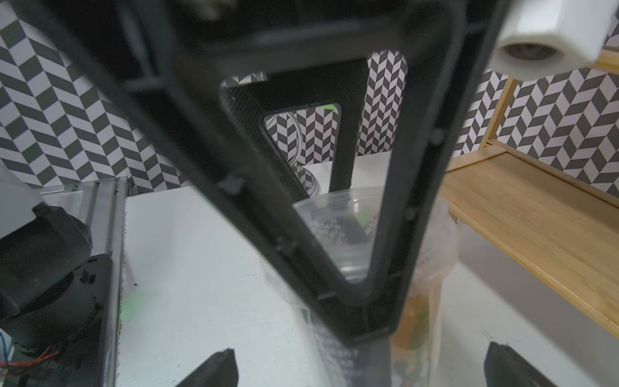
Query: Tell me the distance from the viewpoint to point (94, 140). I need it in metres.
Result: 0.500 m
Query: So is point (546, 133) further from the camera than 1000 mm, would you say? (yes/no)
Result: no
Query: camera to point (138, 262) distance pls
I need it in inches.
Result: 15.7 in
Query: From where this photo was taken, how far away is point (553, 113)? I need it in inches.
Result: 17.3 in
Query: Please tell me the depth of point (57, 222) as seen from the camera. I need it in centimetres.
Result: 27.3 cm
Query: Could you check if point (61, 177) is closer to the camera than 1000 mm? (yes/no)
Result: yes
